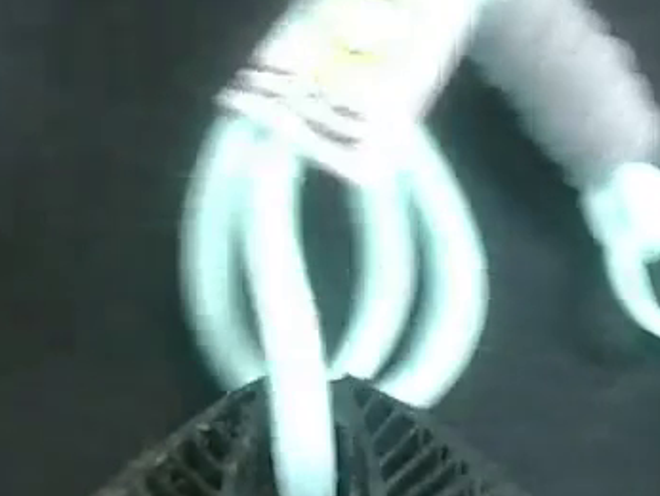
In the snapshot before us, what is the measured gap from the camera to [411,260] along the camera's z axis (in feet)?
0.461

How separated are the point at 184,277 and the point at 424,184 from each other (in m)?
0.041

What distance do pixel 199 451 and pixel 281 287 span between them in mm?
24

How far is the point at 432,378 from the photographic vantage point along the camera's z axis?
5.42 inches

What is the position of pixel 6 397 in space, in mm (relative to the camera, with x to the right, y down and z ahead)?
(-49, 23, 133)

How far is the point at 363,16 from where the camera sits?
116 millimetres

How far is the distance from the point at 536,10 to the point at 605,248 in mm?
42

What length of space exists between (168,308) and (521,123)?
65 mm

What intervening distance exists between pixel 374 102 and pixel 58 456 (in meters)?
0.072

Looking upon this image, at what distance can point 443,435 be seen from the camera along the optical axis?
108 mm

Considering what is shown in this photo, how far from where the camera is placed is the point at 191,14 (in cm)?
14.1

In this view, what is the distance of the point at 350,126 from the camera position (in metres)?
0.114

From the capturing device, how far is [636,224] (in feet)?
0.459

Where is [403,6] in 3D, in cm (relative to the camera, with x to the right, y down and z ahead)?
(1.0, -3.2, 11.6)

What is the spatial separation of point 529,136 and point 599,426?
0.050 metres

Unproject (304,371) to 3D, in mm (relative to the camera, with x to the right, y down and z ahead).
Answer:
(-3, 16, 115)

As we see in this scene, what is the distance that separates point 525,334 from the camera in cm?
14.2

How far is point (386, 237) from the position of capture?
0.457 feet
